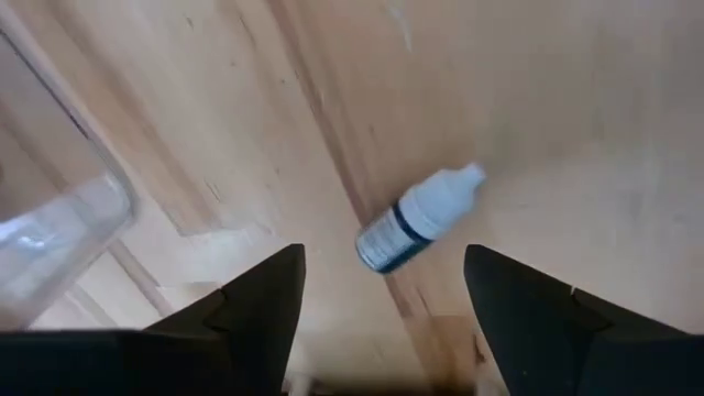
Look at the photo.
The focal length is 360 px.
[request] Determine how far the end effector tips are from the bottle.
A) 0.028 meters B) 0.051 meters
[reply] A) 0.028 meters
